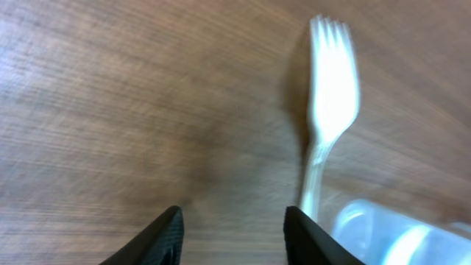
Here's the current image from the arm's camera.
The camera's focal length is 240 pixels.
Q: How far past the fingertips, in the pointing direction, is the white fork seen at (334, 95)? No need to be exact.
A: 58 mm.
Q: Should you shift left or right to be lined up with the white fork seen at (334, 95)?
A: Right.
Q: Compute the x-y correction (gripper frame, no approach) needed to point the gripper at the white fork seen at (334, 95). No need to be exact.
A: Right by 56 mm / up by 33 mm.
